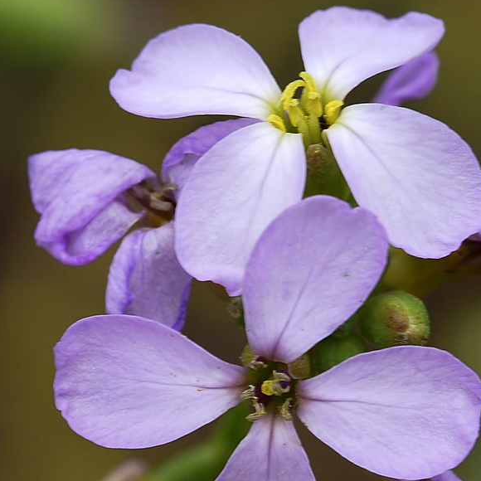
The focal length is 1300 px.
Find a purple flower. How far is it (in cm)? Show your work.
Pixel: (330, 405)
Edge pixels: (61, 408), (469, 371)
Size in the image = √((469 − 61)² + (408 − 371)²) = 410 px
Real size ≈ 2.0 cm
Depth = focal length × real size / size in the image = 1300 × 2.0 / 410 = 6.3 cm
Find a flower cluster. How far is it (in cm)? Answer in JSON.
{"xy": [302, 289], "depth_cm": 6.2}
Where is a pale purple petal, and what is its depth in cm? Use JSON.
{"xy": [139, 382], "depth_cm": 6.2}
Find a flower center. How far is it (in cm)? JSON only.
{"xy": [305, 110], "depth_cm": 7.0}
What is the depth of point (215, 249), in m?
0.062
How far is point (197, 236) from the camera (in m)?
0.063
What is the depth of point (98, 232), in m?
0.069
